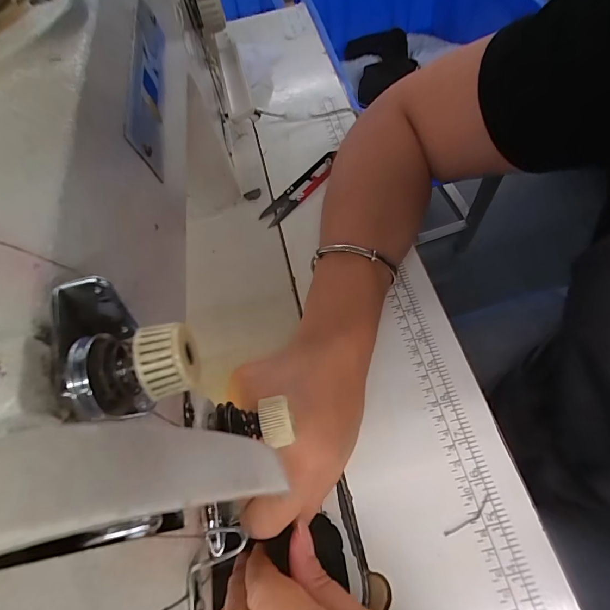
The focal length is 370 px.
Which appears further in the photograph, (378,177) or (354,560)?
(378,177)

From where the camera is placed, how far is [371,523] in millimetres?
243

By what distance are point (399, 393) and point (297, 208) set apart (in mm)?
194

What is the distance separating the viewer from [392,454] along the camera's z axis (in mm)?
257

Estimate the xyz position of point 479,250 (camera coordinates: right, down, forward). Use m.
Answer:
(0.490, -0.153, 1.047)

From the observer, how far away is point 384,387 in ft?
0.91

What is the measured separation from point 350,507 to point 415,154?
0.26 m

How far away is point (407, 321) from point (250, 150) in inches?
9.79

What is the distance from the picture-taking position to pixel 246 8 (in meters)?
0.48

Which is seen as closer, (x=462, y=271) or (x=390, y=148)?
(x=390, y=148)

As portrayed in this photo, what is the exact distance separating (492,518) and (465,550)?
0.03 m

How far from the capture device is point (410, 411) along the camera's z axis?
0.27 metres

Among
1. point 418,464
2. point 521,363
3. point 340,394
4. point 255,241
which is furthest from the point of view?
point 521,363

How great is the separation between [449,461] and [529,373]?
22.1 centimetres

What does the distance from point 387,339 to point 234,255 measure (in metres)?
0.16

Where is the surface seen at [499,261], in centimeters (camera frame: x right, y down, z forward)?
(53.5, -12.1, 102.2)

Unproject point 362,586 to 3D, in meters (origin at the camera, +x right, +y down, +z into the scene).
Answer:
(0.035, 0.170, 0.228)

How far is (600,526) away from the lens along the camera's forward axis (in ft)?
1.01

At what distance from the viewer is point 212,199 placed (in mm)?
349

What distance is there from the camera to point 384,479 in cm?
25.0

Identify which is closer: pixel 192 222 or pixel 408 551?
pixel 408 551

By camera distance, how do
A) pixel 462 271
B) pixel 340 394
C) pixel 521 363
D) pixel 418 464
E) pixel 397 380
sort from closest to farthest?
1. pixel 340 394
2. pixel 418 464
3. pixel 397 380
4. pixel 521 363
5. pixel 462 271

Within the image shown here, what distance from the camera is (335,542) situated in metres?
0.23
